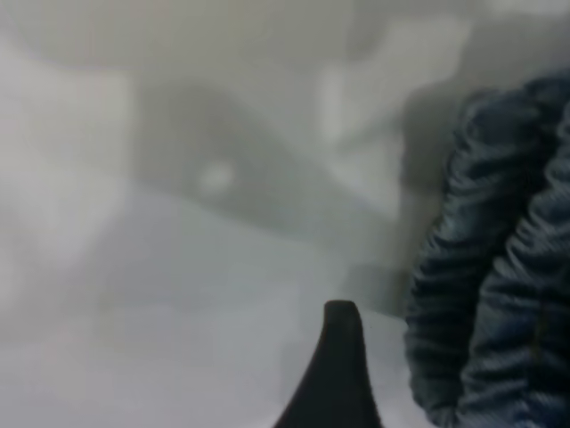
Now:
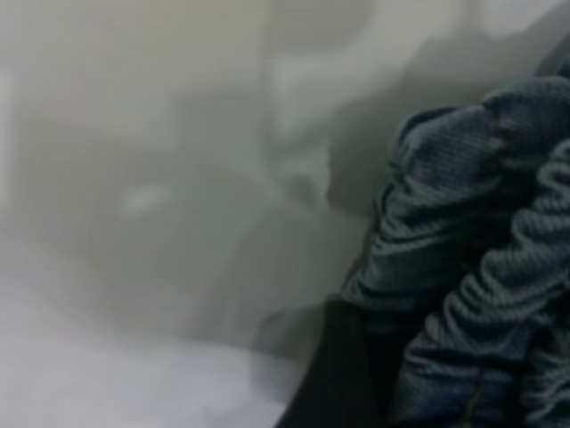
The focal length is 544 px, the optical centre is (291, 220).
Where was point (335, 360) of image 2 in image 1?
on the gripper
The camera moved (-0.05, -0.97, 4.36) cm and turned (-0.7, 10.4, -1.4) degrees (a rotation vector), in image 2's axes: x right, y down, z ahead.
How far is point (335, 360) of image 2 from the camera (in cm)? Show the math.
In image 1: it moves with the camera, so can't triangulate
Estimated depth ≈ 9.8 cm
